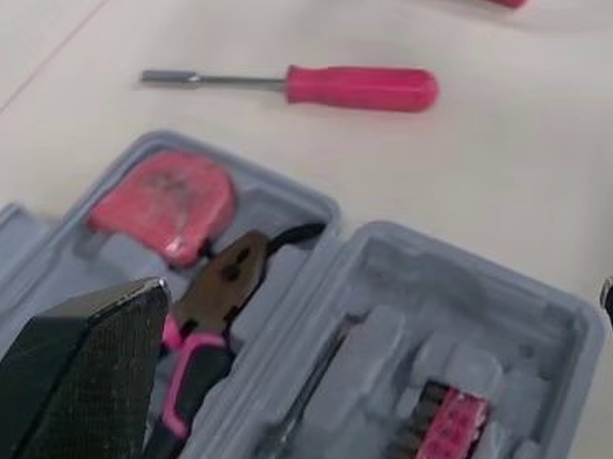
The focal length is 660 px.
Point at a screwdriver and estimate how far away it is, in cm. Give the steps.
Position in the image: (345, 85)
Opposite edges: (141, 80), (436, 91)
Size in the image = √((436 - 141)² + (91 - 80)²) = 295 px
Actual size ≈ 17.8 cm
Depth = focal length · actual size / size in the image = 660 · 17.8 / 295 = 39.8 cm
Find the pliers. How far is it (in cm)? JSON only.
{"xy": [201, 317], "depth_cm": 28.7}
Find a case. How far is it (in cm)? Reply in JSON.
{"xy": [433, 315], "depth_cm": 29.6}
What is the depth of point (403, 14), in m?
0.439
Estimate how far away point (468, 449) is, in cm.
25.7
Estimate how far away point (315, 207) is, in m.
0.324
